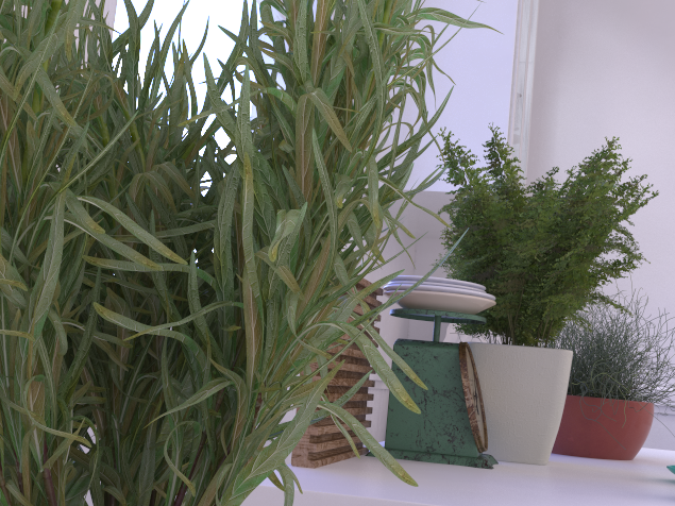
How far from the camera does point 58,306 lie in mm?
238

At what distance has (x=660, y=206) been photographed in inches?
129

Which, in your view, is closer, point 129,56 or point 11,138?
point 11,138

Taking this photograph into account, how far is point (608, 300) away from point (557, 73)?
82.4 inches

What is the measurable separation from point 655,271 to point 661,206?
233mm

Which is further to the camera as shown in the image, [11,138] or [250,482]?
[250,482]

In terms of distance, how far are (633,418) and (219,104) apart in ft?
5.08

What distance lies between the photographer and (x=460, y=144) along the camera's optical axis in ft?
8.26

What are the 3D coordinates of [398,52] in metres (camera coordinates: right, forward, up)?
(0.02, 0.28, 0.06)

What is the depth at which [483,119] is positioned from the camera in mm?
2511

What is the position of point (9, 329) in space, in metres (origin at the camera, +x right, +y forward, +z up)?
(-0.08, 0.23, -0.02)

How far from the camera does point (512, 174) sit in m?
1.48

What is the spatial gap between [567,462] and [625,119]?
2.15 metres

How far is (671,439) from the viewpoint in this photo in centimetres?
316

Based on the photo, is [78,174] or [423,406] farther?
[423,406]

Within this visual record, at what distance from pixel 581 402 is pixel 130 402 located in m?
1.46

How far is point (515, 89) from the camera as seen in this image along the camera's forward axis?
251 centimetres

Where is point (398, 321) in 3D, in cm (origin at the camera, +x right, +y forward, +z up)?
(21, 322, -24)

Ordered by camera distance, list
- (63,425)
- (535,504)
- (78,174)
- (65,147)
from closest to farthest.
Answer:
(78,174)
(63,425)
(65,147)
(535,504)

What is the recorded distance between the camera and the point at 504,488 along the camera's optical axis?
3.33ft

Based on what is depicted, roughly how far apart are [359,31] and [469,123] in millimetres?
2299

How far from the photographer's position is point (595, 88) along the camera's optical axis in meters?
3.40

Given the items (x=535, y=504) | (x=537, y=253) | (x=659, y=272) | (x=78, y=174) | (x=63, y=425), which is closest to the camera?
(x=78, y=174)
